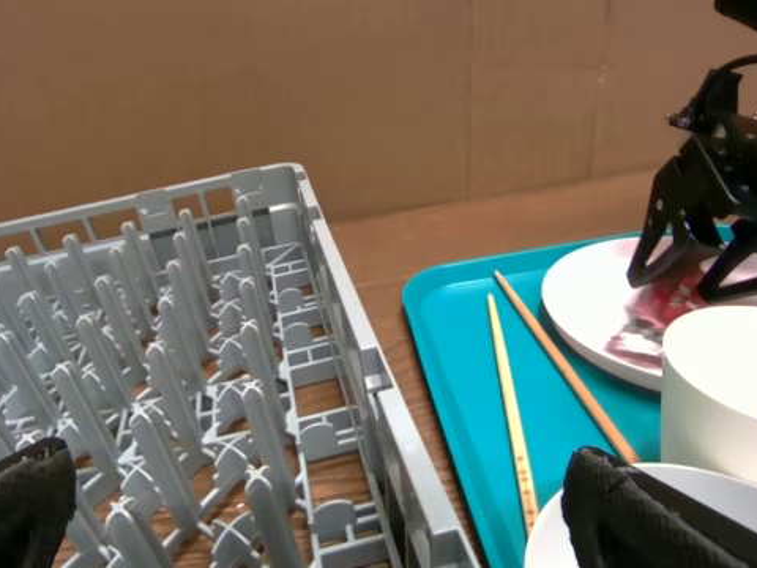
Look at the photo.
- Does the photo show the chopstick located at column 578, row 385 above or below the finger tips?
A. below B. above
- B
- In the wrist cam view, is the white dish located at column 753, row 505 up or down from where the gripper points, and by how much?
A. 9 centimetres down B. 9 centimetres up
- A
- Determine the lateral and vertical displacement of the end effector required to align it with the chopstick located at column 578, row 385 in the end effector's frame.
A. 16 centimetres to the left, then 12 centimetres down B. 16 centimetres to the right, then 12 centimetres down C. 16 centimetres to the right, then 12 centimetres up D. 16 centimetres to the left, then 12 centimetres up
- B
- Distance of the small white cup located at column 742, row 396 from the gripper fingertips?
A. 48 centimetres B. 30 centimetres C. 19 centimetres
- C
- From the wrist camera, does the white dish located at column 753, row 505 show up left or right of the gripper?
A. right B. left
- A
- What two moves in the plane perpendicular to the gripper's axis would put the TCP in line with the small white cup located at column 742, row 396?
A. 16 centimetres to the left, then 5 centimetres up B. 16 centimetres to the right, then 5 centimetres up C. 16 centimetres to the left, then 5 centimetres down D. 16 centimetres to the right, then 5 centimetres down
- D
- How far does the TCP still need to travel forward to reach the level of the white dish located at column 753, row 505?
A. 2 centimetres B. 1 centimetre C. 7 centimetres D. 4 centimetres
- C
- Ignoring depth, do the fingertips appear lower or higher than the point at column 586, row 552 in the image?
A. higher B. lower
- A
